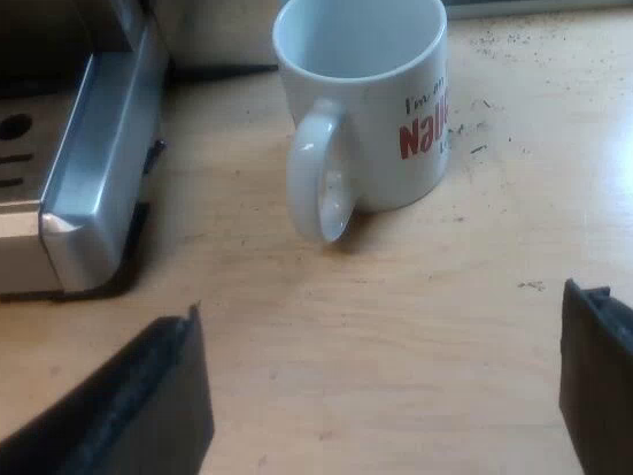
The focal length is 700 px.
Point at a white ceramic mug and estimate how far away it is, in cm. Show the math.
Pixel: (361, 37)
Opposite edges: (291, 111), (444, 97)
Size in pixels = √((444 - 291)² + (111 - 97)²) = 154 px
Real size ≈ 7.7 cm
Distance = focal length · real size / size in pixels = 700 · 7.7 / 154 = 35.0 cm
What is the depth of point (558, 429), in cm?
30.4
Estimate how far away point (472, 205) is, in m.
0.38
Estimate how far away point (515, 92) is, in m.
0.43
